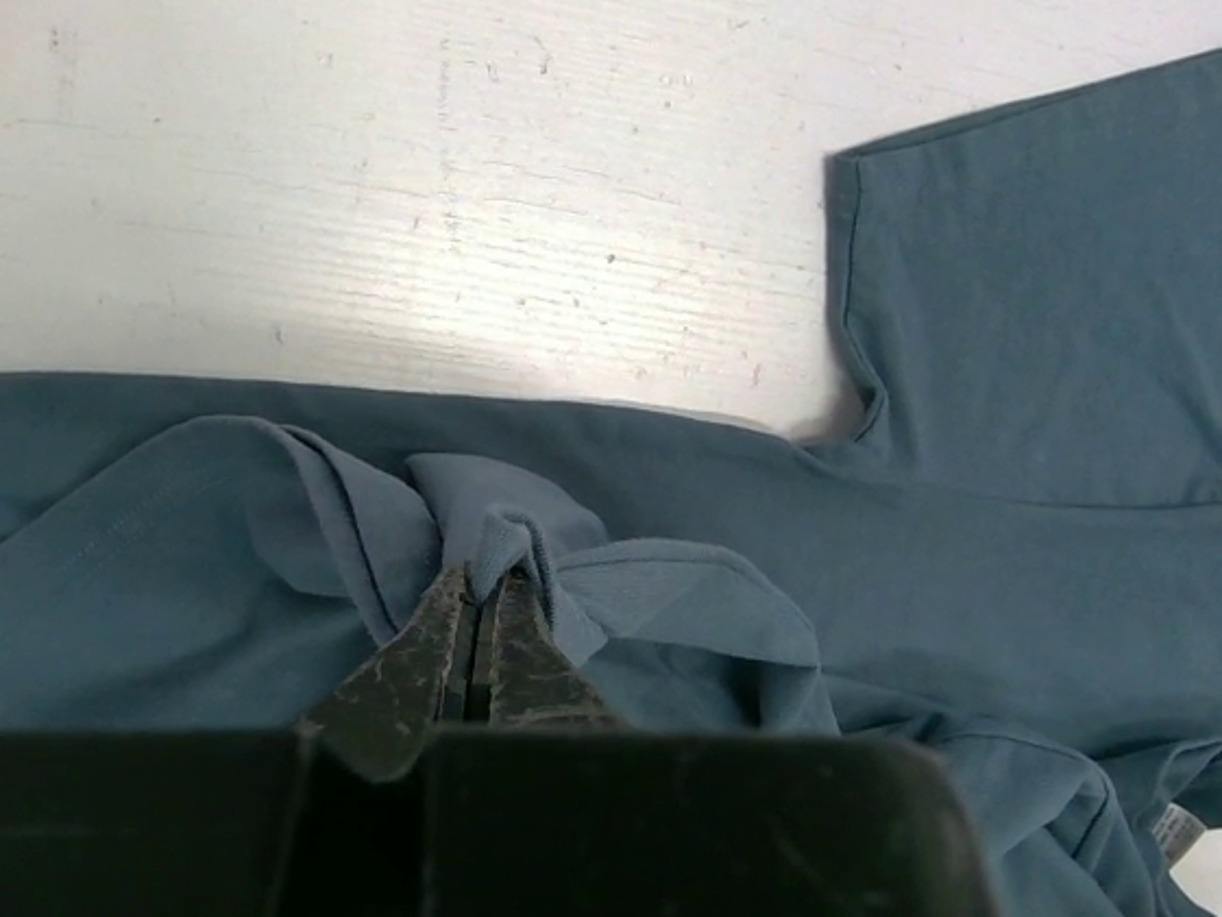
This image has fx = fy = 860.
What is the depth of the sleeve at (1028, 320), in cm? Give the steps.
Actual span ≈ 15.2 cm
Edges: (1028, 103), (1028, 499)
Span in the image = 499 - 103 = 396 px
Depth = focal length × actual span / span in the image = 860 × 15.2 / 396 = 33.0 cm
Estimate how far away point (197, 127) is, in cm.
24.9
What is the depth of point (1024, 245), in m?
0.33
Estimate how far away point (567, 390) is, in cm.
29.2
